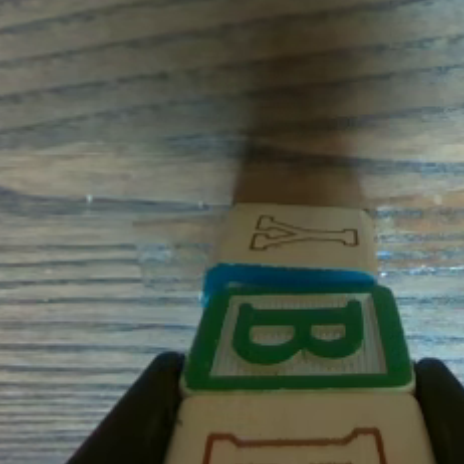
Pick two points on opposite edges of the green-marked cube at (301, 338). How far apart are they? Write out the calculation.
True size ≈ 2.9 cm
Edge pixels: (195, 338), (402, 338)
Size in the image = 402 − 195 = 207 px
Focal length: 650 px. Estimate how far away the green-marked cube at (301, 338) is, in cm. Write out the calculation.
Depth = focal length × true size / size in the image = 650 × 2.9 / 207 = 9.1 cm
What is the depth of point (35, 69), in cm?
13.3
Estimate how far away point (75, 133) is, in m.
0.137
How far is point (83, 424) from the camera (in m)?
0.156
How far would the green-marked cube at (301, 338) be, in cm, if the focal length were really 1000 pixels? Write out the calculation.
Depth = focal length × true size / size in the image = 1000 × 2.9 / 207 = 14.0 cm
